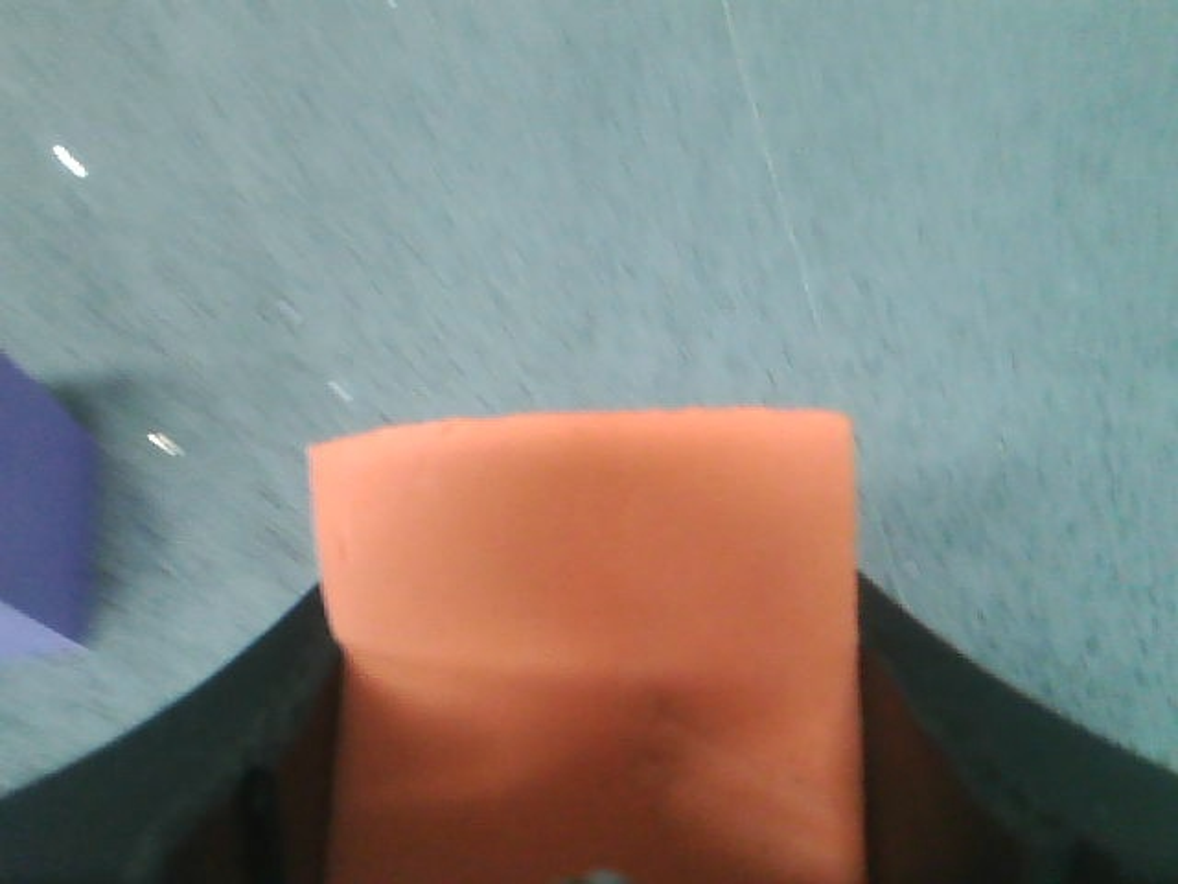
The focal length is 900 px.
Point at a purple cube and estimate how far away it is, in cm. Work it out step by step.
Position in the image: (46, 452)
Edge pixels: (48, 393), (48, 651)
Span in pixels = 651 − 393 = 258 px
Physical span ≈ 6.5 cm
Depth = focal length × physical span ÷ span in pixels = 900 × 6.5 ÷ 258 = 22.7 cm
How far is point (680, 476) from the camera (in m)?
0.09
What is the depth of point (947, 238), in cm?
32.1
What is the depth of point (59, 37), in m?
0.34
